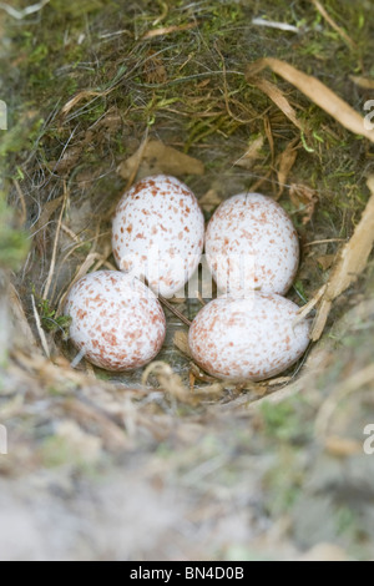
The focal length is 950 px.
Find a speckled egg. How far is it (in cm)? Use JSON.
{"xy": [158, 233], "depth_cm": 12.3}
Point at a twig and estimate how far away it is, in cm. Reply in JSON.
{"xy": [55, 246], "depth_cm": 12.6}
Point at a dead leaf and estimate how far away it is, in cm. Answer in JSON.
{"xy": [160, 162], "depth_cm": 13.3}
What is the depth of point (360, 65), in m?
0.112
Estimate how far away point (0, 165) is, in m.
0.112
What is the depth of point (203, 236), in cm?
12.9
